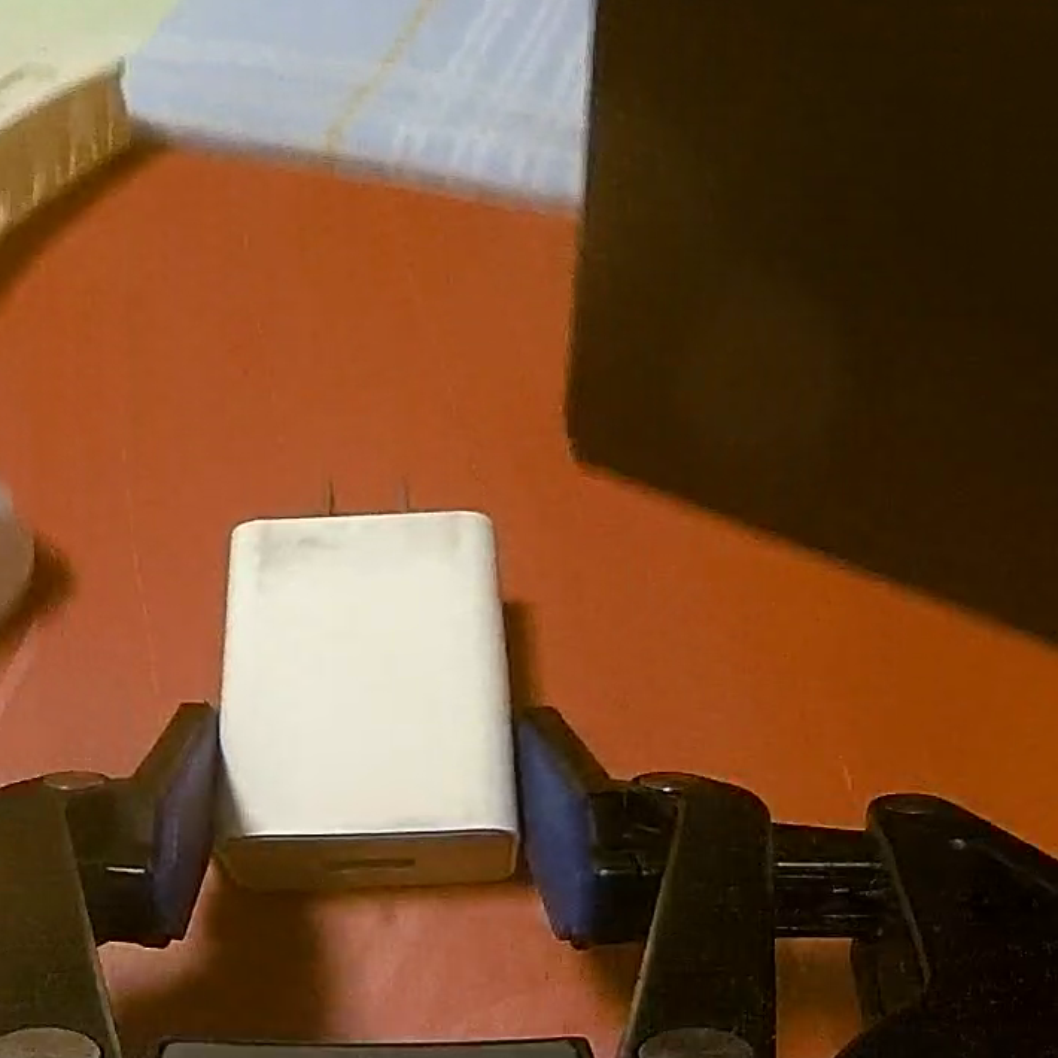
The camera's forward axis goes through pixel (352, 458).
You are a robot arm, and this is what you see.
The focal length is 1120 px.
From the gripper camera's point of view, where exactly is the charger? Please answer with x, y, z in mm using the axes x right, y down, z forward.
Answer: (0, 25, 134)
